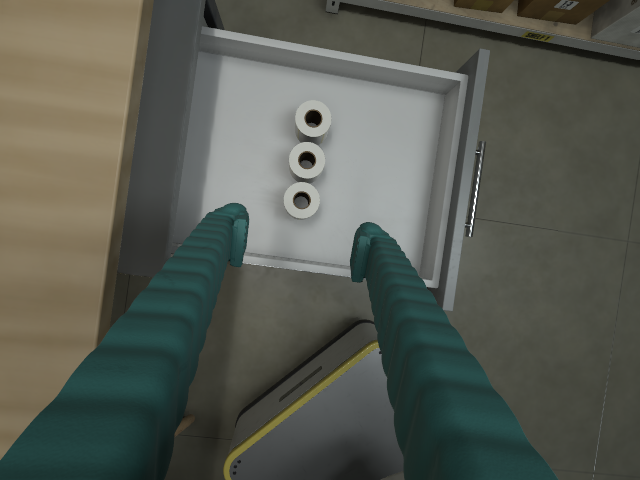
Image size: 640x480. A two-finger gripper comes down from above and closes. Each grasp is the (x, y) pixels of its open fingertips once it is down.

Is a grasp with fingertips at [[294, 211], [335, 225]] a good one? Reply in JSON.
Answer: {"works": false, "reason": "finger_hits_object"}

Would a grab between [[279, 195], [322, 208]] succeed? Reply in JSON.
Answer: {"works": true}

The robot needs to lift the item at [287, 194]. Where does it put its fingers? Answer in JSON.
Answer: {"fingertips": [[278, 195], [323, 208]]}

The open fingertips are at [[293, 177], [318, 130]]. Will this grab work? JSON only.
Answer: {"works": false, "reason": "blocked"}

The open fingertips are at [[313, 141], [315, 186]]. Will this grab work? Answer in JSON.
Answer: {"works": false, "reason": "blocked"}

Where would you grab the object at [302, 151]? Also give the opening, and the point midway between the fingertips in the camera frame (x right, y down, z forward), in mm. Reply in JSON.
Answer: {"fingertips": [[283, 159], [329, 169]], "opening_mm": 77, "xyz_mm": [-22, -127, 587]}

